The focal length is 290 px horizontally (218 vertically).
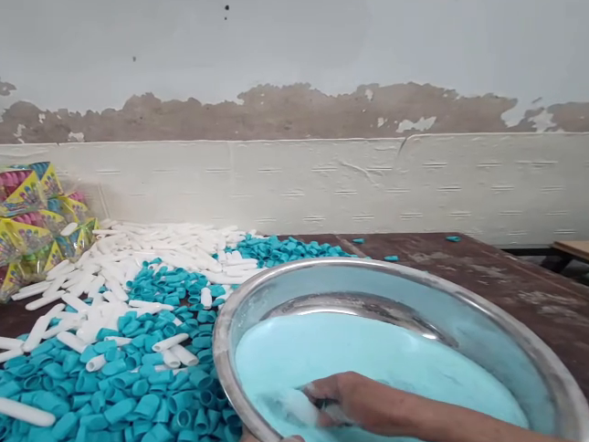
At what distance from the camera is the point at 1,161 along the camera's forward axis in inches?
26.81

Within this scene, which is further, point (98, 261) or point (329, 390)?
point (98, 261)

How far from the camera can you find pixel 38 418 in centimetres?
21.7

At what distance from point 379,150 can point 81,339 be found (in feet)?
3.213

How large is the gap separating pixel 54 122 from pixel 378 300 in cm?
94.3

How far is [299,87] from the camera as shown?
0.836 meters

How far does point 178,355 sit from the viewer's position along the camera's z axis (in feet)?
1.194

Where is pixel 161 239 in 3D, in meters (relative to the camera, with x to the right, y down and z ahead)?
(-0.384, 0.065, 0.773)

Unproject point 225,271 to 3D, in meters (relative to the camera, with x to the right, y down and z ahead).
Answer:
(-0.163, 0.160, 0.663)

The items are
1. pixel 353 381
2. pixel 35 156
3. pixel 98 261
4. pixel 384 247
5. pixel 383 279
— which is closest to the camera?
pixel 353 381

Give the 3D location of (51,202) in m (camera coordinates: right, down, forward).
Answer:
(-0.627, -0.077, 0.626)

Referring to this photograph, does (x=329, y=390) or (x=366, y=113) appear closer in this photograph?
(x=329, y=390)

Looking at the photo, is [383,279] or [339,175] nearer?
[383,279]

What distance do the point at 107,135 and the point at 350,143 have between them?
676 mm

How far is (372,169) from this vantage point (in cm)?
101.4

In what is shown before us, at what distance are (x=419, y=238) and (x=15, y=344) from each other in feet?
3.967

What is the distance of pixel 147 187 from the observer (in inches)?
32.60

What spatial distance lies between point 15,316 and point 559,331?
3.472 feet

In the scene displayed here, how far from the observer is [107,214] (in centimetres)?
81.1

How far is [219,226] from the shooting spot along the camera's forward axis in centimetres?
92.6

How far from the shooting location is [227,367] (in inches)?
11.21

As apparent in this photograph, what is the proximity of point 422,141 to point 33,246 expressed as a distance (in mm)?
1106

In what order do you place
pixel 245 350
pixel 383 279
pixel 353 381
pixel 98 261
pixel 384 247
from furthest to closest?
pixel 384 247 > pixel 98 261 > pixel 383 279 > pixel 245 350 > pixel 353 381
